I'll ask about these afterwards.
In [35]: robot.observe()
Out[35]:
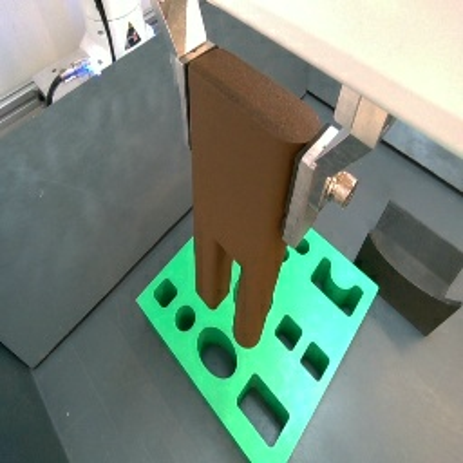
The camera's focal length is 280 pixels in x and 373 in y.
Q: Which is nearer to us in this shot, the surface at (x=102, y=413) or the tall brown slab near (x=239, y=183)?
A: The tall brown slab near (x=239, y=183).
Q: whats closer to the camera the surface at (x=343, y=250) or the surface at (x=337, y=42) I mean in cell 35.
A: The surface at (x=337, y=42).
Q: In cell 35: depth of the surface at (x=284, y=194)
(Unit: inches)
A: 5.1 inches.
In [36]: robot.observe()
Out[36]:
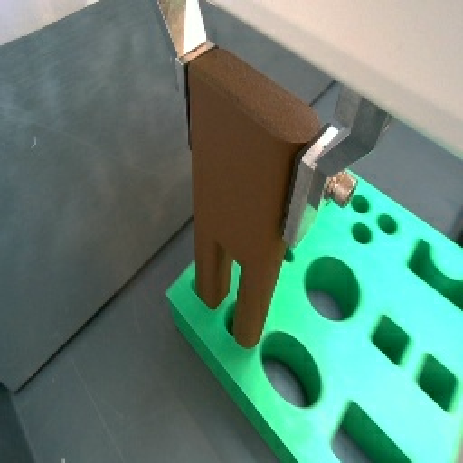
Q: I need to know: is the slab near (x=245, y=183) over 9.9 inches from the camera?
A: Nope.
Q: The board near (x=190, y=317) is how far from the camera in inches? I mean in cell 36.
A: 9.7 inches.
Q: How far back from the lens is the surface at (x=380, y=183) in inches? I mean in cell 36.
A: 15.5 inches.
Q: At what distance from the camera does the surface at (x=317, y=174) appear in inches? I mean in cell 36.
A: 4.3 inches.
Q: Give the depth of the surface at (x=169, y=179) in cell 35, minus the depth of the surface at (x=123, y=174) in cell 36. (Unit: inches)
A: 6.6 inches.
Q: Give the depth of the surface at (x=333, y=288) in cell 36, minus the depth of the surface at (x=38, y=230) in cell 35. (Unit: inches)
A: -2.8 inches.
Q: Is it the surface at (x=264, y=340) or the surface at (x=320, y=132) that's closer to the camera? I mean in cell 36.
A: The surface at (x=320, y=132).
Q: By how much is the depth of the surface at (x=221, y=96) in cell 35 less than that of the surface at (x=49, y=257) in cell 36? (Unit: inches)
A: 5.7 inches.
